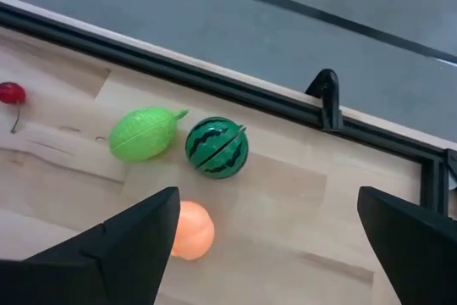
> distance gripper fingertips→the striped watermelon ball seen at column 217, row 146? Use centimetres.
Estimated at 14.8 centimetres.
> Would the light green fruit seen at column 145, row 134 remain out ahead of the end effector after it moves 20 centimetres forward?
no
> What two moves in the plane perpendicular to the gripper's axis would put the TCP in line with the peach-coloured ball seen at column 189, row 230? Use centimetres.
Move the gripper 6.4 centimetres left and 9.4 centimetres down.
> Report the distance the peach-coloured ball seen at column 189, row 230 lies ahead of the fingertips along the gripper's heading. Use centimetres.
Close to 10.6 centimetres.
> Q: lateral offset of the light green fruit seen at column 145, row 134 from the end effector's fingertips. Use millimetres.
111 millimetres left or so.
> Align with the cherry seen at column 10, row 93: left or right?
Going by the photo, left.
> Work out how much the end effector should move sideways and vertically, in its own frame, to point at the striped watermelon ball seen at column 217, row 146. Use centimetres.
Shift 4.1 centimetres left and 2.7 centimetres down.
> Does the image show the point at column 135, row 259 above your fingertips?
No.
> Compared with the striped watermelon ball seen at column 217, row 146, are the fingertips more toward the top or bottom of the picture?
The fingertips are closer to the bottom edge than the striped watermelon ball seen at column 217, row 146.
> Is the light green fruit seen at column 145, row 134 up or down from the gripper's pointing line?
For pointing at the light green fruit seen at column 145, row 134, the required vertical shift in the tool frame is down.
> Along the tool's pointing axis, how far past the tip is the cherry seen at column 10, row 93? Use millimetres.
Looks like 186 millimetres.
